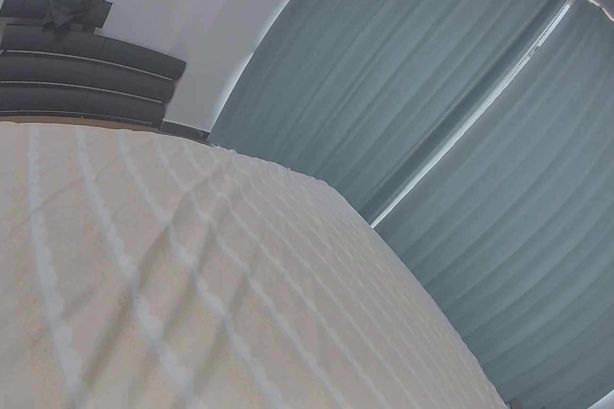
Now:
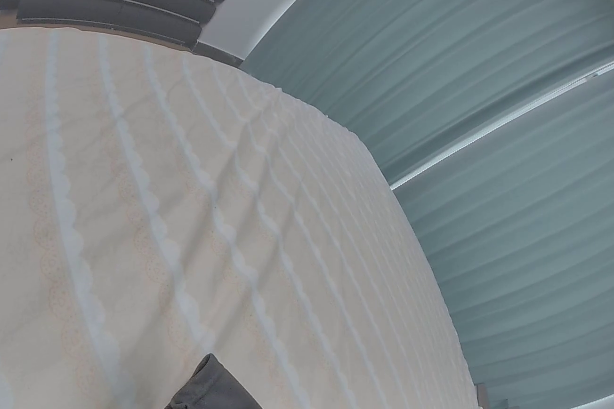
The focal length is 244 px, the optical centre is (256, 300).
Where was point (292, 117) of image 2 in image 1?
[247, 176]
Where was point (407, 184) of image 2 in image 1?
[388, 217]
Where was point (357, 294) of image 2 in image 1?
[346, 360]
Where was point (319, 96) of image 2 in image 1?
[285, 153]
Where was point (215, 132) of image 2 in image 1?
[148, 207]
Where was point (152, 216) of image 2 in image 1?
[55, 322]
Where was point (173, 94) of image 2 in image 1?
[103, 175]
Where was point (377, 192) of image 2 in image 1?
[356, 234]
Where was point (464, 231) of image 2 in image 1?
[457, 249]
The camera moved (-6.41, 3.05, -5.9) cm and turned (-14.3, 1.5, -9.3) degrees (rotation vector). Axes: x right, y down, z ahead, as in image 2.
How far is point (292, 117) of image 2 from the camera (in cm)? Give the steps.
Same point in image 1: (247, 176)
Lens distortion: too large to triangulate
Estimated depth ≈ 52.5 cm
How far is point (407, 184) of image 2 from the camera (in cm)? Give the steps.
Same point in image 1: (388, 217)
Lens distortion: too large to triangulate
Estimated depth ≈ 120.8 cm
